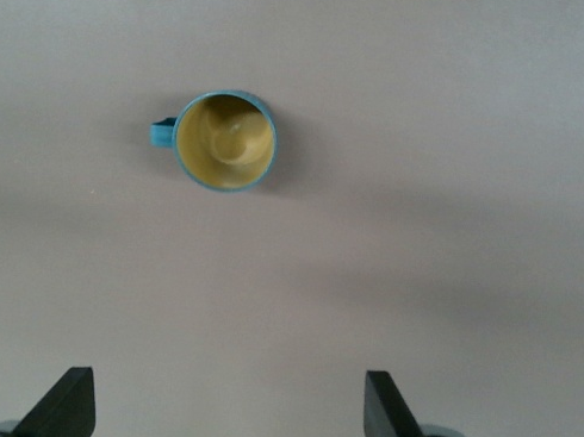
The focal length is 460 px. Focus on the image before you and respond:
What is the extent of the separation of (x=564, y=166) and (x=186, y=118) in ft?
1.219

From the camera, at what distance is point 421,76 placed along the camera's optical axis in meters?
0.444

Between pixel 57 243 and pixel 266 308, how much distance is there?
241 millimetres

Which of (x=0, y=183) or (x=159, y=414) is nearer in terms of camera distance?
(x=0, y=183)

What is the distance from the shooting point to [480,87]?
447mm

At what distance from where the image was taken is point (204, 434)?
568mm

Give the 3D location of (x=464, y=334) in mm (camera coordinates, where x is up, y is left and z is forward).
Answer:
(-129, -192, 528)

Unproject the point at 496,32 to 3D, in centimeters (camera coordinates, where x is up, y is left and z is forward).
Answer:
(17.2, -18.8, 43.2)

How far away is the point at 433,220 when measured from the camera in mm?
487

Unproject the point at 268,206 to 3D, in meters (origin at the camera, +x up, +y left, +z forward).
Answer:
(0.013, 0.025, 0.481)

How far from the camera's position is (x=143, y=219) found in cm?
48.3

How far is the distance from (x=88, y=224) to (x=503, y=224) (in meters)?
0.437

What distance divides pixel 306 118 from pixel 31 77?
27.5cm

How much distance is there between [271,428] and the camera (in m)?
0.566

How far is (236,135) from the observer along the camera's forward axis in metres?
0.458

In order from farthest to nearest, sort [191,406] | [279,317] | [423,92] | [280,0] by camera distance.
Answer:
[191,406] → [279,317] → [423,92] → [280,0]

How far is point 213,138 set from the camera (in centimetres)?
45.8

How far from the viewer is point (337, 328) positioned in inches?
20.65

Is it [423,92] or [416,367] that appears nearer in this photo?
[423,92]

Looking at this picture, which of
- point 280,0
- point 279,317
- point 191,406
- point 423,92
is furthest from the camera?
point 191,406

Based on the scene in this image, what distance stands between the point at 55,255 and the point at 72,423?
41.4cm

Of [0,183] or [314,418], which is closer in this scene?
[0,183]

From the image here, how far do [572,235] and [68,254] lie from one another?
0.538 m
